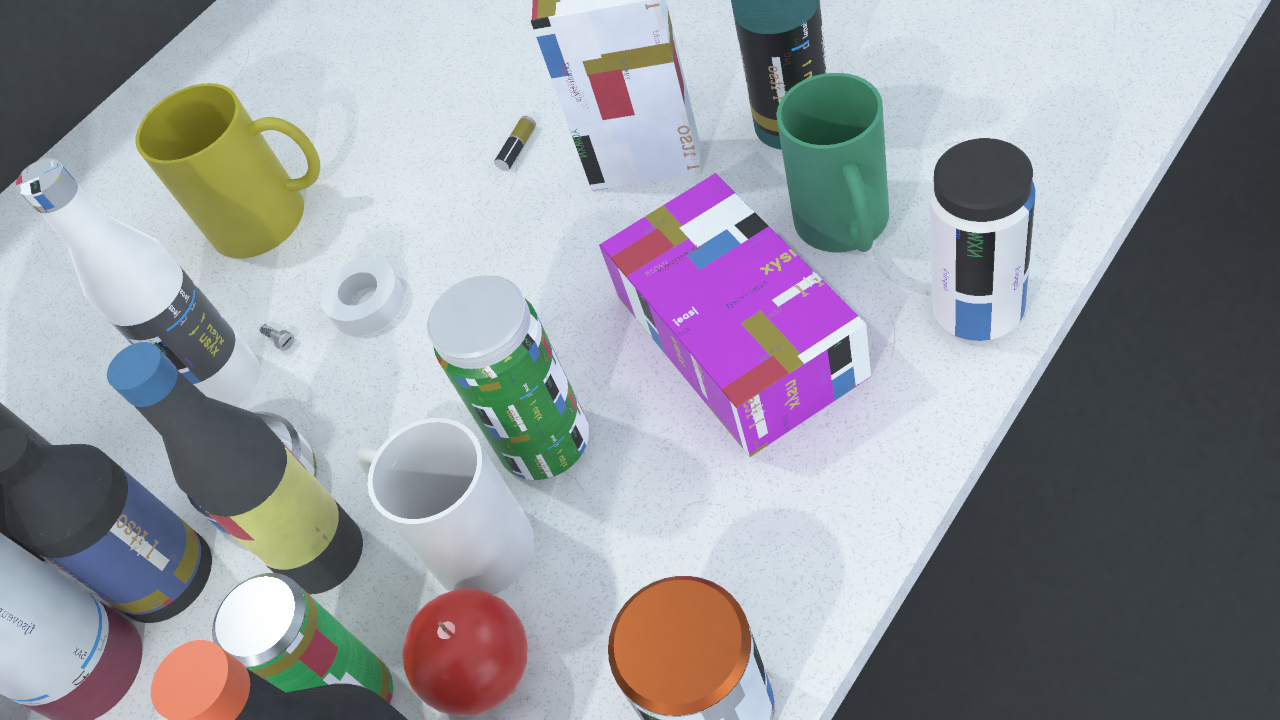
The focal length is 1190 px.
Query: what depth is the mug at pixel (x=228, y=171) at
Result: Roughly 91.5 cm
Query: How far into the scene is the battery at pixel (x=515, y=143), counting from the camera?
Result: Roughly 97.6 cm
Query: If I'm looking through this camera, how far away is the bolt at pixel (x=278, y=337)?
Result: Roughly 90.8 cm
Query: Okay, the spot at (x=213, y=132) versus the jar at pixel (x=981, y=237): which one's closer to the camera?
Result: The jar at pixel (x=981, y=237)
